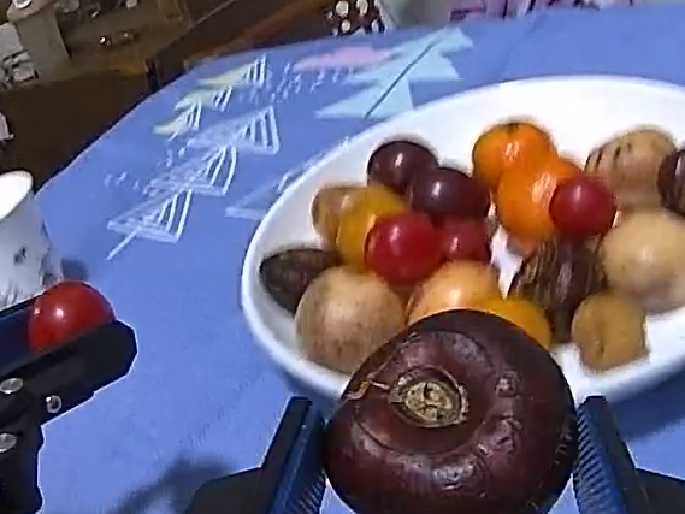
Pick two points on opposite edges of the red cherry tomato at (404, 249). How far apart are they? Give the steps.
Real size ≈ 3.0 cm
Edge pixels: (365, 249), (440, 249)
Size in the image = 440 - 365 = 75 px
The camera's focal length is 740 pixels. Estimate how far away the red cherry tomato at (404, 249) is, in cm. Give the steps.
Depth = focal length · real size / size in the image = 740 · 3.0 / 75 = 29.6 cm
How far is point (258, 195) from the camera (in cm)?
48.1
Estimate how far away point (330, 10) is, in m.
1.228
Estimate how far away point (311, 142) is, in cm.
52.5
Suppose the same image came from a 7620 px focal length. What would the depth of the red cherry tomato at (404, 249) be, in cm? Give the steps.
Depth = focal length · real size / size in the image = 7620 · 3.0 / 75 = 304.8 cm
